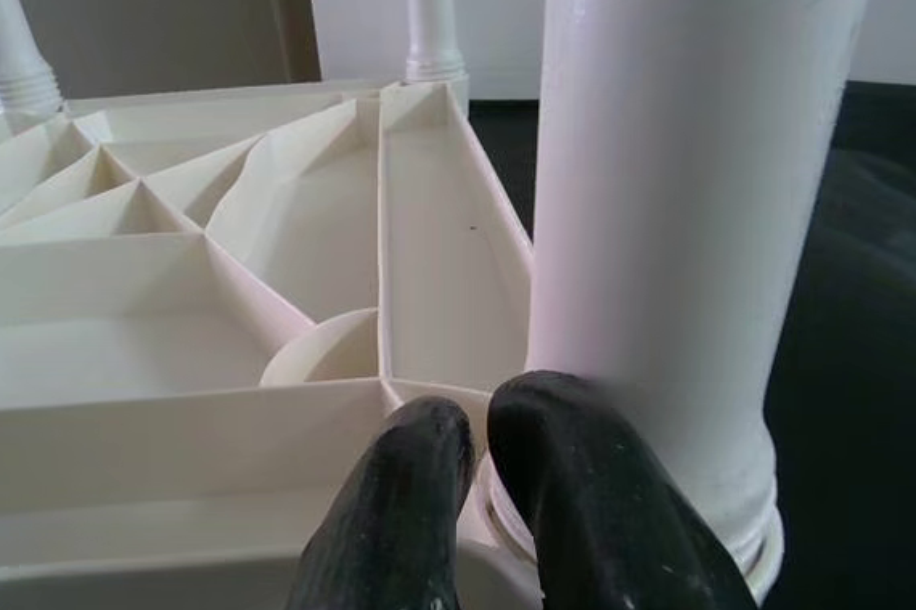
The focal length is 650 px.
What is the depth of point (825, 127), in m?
0.07
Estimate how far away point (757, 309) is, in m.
0.08
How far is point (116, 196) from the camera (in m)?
0.24
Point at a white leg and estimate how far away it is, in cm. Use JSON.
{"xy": [693, 84], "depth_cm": 6.8}
